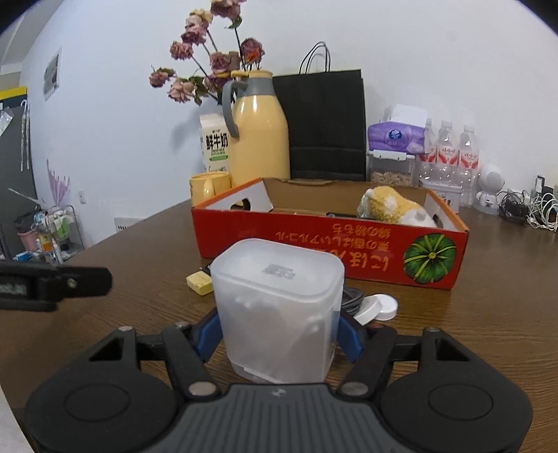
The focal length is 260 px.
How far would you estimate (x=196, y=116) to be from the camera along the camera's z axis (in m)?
0.80

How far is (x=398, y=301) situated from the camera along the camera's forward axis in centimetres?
23.6

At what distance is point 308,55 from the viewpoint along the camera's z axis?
0.59m

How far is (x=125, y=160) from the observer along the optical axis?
1001 millimetres

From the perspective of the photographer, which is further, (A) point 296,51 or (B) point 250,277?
(A) point 296,51

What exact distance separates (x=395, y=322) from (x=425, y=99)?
63.1cm

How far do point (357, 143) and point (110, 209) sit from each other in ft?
4.13

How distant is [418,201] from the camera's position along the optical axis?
414 mm

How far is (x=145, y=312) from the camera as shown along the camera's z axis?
9.33 inches

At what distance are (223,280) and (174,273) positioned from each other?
22.9 centimetres

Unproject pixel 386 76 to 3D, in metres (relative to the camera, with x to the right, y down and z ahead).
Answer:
(0.288, -0.473, 0.536)

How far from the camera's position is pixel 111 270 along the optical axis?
0.32 m

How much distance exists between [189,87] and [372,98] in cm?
48.3

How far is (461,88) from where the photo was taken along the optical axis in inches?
18.23

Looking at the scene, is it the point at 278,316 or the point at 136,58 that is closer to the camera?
the point at 278,316

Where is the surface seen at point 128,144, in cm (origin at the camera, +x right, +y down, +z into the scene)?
(-68.7, -48.9, 95.6)

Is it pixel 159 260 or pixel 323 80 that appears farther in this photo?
pixel 323 80

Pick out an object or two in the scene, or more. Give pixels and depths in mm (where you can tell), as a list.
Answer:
- bench (471, 324): 190 mm
- red box (332, 248)
- plastic container (279, 309): 101 mm
